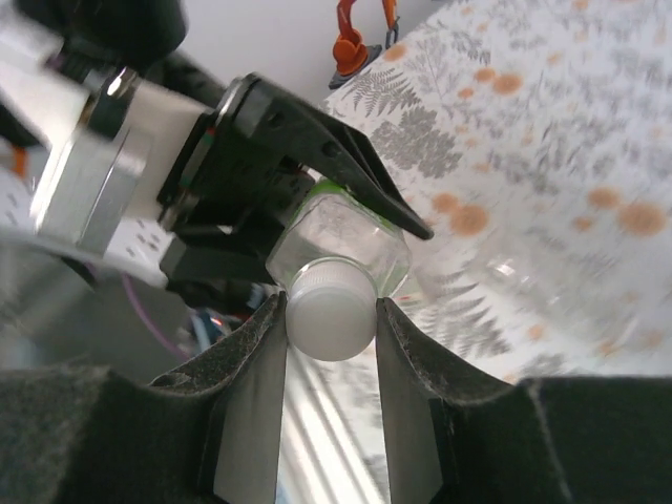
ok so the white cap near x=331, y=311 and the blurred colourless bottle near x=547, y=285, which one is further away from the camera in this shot The blurred colourless bottle.
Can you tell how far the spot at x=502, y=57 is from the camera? 0.600 metres.
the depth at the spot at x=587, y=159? 0.475 metres.
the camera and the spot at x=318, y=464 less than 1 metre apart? Yes.
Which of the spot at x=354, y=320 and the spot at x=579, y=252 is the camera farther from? The spot at x=579, y=252.
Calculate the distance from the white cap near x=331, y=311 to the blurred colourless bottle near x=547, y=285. 0.368 metres.
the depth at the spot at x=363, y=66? 0.780 metres.
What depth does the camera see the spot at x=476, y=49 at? 0.628 metres.
